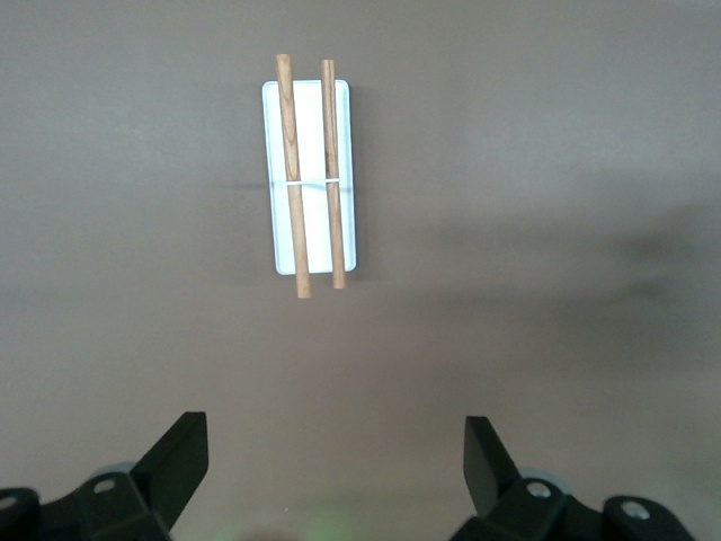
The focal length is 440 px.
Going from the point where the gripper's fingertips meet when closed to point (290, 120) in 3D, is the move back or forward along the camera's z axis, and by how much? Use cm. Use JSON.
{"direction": "forward", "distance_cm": 26.1}

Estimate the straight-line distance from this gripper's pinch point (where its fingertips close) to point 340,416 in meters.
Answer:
0.494

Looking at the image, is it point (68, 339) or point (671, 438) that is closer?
point (68, 339)

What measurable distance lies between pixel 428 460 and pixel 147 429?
1.358 ft

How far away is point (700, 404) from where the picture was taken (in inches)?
27.36

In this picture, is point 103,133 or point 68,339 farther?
point 68,339

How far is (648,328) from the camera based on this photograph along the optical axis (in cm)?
65.4

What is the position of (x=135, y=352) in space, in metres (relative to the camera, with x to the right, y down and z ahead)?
(-0.309, 0.104, 0.587)

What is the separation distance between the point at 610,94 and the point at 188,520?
0.849 meters

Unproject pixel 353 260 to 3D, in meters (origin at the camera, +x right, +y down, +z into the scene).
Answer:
(-0.014, -0.019, 0.580)

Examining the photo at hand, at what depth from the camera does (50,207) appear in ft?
1.764

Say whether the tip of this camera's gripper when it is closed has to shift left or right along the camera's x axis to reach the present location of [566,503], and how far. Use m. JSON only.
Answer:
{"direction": "right", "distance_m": 0.057}

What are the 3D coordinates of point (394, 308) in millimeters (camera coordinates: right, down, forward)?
(43, 46, 610)

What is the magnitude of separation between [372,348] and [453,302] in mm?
132

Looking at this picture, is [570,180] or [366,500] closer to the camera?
[570,180]

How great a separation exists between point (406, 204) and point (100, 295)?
418 mm

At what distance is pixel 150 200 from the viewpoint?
0.548 meters

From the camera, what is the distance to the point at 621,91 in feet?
1.888

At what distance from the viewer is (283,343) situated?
1.985ft

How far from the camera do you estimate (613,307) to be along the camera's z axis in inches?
25.25

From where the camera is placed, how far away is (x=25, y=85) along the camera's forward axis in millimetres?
506

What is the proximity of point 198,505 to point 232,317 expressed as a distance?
0.299m

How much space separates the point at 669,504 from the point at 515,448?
12.13 inches

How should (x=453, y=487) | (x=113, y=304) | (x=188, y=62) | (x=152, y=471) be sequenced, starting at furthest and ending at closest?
1. (x=453, y=487)
2. (x=113, y=304)
3. (x=188, y=62)
4. (x=152, y=471)

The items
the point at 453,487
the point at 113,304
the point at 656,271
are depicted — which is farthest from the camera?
the point at 453,487

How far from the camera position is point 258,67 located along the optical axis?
52.8cm

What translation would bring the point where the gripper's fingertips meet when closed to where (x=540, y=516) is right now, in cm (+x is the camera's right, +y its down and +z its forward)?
(4.9, -0.9, -6.8)
